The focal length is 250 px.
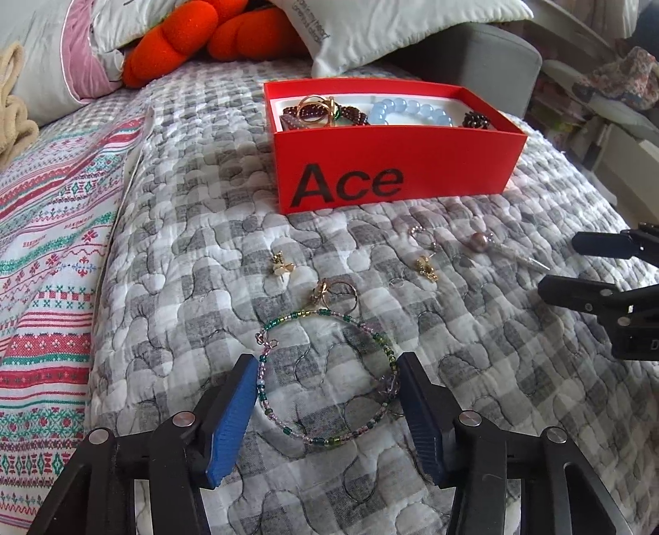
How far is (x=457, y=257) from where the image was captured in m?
0.170

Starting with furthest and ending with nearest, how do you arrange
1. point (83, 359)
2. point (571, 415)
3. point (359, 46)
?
point (359, 46) → point (83, 359) → point (571, 415)

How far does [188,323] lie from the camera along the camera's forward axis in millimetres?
135

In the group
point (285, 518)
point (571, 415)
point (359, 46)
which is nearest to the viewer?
point (285, 518)

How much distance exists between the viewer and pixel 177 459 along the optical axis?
0.190ft

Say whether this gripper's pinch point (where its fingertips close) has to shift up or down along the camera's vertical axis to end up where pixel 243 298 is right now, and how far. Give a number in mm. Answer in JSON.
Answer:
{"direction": "up", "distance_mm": 24}

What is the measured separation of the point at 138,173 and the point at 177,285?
0.163 metres

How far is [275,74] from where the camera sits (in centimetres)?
42.3

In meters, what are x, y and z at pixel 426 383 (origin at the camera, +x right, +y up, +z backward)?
(0.030, -0.034, -0.089)

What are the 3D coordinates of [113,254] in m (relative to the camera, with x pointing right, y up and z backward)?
(-0.154, 0.016, -0.176)

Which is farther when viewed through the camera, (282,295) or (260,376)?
(282,295)

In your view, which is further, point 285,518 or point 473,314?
point 473,314

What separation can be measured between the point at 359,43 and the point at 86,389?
519 millimetres

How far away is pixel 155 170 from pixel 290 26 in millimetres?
432

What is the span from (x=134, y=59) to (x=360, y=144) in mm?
669

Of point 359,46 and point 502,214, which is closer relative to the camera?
point 502,214

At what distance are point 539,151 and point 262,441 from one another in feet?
1.304

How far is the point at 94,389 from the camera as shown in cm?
12.3

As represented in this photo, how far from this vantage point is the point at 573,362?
0.126 meters

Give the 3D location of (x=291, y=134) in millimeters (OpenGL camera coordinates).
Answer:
(-20, 74, -144)

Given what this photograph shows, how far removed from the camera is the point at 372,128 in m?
0.151

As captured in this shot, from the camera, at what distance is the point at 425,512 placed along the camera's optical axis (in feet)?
0.280

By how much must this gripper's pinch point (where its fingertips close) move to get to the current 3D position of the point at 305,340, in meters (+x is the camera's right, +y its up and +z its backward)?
(-0.011, 0.007, -0.002)

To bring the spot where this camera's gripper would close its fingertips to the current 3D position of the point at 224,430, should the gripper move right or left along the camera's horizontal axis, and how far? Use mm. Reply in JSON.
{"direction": "left", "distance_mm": 30}

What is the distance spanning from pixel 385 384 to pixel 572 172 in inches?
14.19

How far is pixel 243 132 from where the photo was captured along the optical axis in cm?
25.0

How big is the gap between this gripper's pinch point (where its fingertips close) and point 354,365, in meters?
0.012
